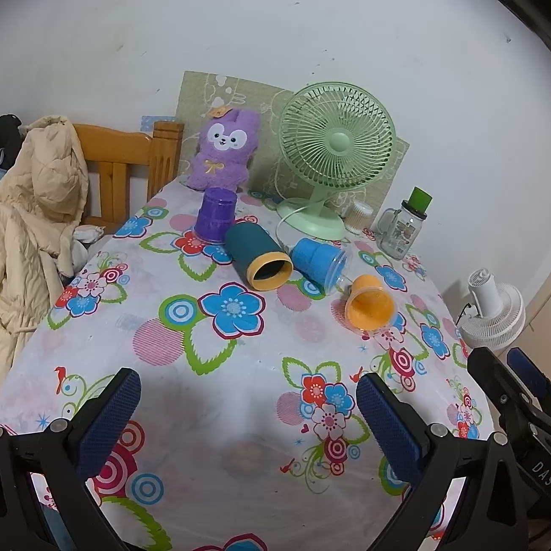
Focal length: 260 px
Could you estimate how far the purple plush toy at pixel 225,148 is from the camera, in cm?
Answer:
50.6cm.
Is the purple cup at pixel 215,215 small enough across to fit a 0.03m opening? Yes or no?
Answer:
No.
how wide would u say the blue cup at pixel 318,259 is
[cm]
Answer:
6.4cm.
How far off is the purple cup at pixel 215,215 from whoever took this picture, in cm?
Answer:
39.2cm.
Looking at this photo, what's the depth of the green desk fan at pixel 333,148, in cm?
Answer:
37.9cm.
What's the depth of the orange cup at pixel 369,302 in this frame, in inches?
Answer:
14.5in.
